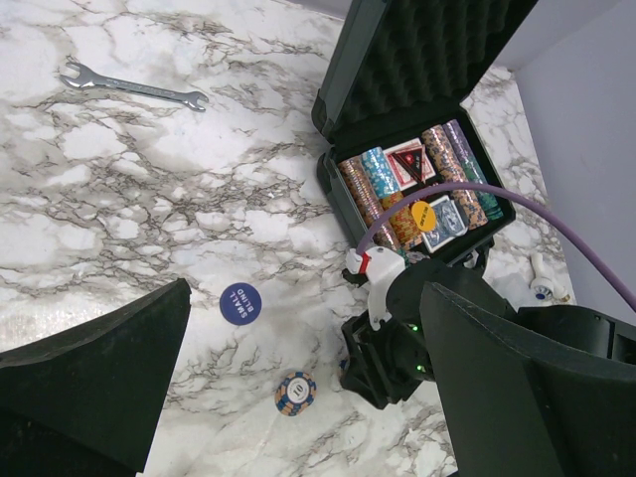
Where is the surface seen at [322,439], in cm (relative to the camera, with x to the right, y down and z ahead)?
(0.2, 22.9, 45.1)

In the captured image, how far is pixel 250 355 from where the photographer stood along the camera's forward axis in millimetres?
433

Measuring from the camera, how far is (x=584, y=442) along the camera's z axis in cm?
6.1

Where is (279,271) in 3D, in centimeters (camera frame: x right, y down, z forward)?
(-5.0, 3.5, 47.4)

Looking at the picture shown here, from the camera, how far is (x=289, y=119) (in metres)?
0.535

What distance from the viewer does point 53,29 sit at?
0.410 metres

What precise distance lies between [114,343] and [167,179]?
370mm

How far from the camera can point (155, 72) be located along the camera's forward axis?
45.5cm

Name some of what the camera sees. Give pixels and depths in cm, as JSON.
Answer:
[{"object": "black briefcase", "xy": [417, 50], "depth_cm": 47.4}, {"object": "steel wrench", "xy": [134, 88], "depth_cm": 43.8}]

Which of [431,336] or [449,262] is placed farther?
[449,262]

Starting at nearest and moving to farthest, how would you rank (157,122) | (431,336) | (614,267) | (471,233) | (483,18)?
(431,336), (157,122), (483,18), (471,233), (614,267)

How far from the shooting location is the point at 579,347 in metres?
0.259

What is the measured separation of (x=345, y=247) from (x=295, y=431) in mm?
235

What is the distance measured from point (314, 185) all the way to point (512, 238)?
0.422 meters

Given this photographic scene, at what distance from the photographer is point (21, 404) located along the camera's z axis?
67 millimetres

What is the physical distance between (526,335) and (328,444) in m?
0.421

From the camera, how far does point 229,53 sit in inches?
20.14

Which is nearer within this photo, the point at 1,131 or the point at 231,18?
the point at 1,131
